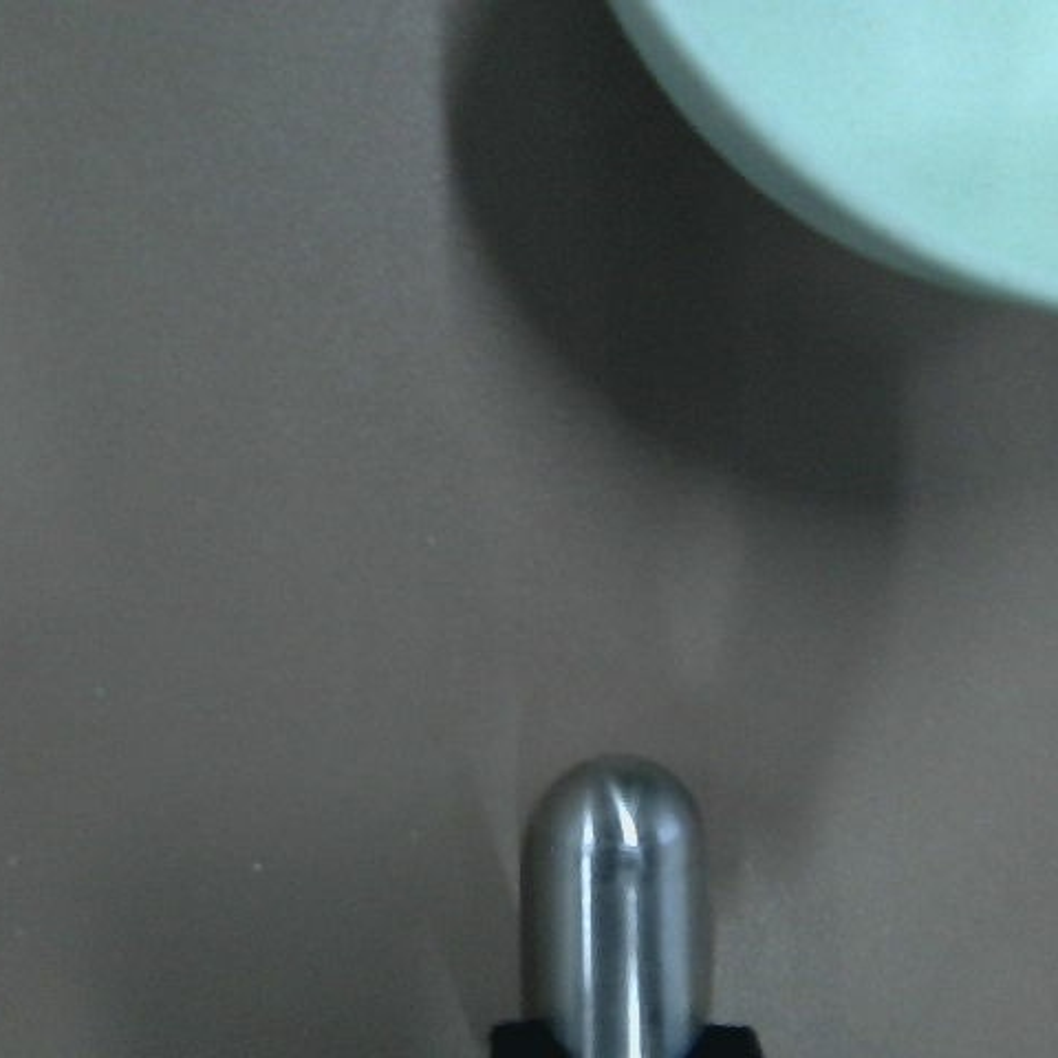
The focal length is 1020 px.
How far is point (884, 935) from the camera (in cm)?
16.6
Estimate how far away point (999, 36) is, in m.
0.15
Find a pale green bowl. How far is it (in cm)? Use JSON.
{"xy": [1015, 148], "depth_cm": 14.5}
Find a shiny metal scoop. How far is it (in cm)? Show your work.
Position in the image: (613, 880)
Endpoints: (523, 907), (706, 907)
Size in the image = 706 − 523 = 183 px
Physical size ≈ 2.6 cm
Depth = focal length × physical size / size in the image = 1020 × 2.6 / 183 = 14.5 cm
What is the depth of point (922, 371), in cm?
15.6
